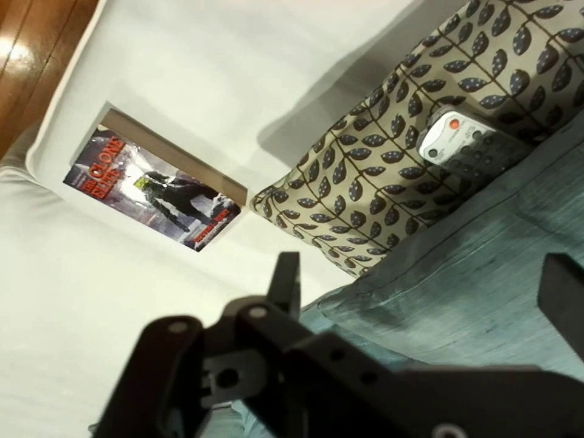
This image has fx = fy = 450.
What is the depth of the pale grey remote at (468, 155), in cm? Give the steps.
Real size ~ 4.5 cm
Endpoints: (459, 174), (485, 123)
Apparent size = sqrt((485 - 459)**2 + (174 - 123)**2) = 57 px
Depth = focal length * real size / apparent size = 450 * 4.5 / 57 = 35.5 cm
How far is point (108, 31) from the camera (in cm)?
43.0
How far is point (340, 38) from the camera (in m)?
0.44
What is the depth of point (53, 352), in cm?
76.3
